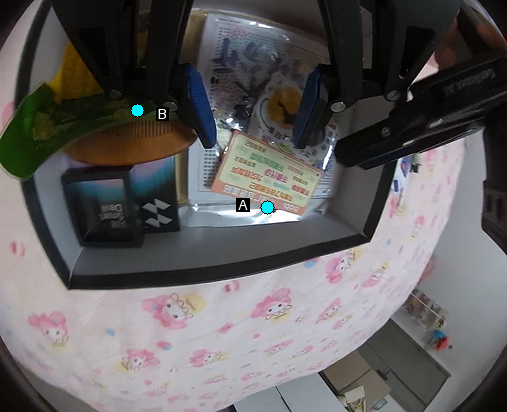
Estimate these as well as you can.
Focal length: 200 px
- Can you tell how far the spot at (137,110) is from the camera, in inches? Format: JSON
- {"estimate_in": 4.3}
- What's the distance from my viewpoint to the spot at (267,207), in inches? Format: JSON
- {"estimate_in": 7.8}
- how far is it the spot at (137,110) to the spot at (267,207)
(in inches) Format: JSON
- {"estimate_in": 5.8}
